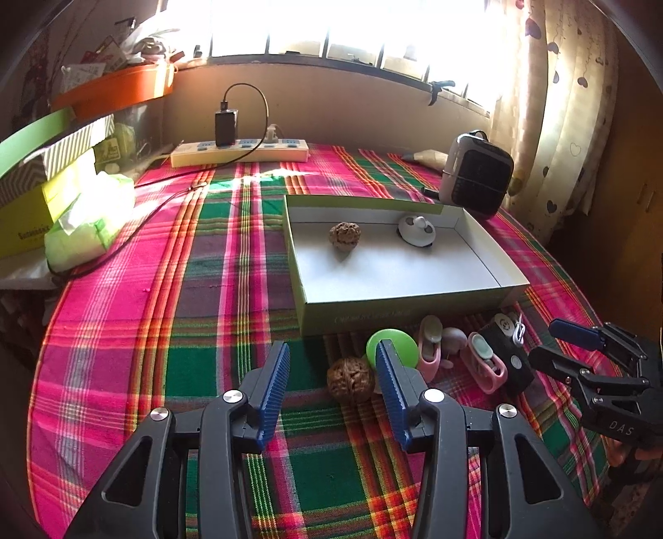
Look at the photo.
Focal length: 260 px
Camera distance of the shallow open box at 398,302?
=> 17.1 centimeters
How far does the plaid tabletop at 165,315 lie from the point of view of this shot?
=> 16.8 centimeters
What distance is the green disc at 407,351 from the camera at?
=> 14.5 centimeters
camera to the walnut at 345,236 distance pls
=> 23.2 centimeters
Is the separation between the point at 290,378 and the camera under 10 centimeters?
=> no
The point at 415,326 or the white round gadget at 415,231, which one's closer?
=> the point at 415,326
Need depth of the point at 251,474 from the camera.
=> 10.7 centimeters
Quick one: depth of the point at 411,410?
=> 7.3 centimeters
